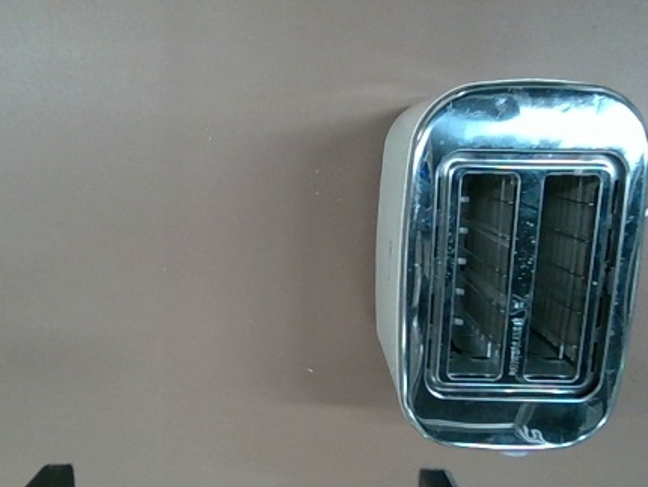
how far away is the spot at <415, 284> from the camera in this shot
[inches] Roughly 15.3 inches.
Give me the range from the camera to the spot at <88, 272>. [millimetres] Roughly 565 millimetres.
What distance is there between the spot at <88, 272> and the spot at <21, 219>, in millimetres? Roughly 82 millimetres.
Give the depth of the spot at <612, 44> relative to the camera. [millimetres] Roughly 544 millimetres.
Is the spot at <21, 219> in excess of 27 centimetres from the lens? Yes.
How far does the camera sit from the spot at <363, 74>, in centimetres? Roughly 54.3 centimetres.
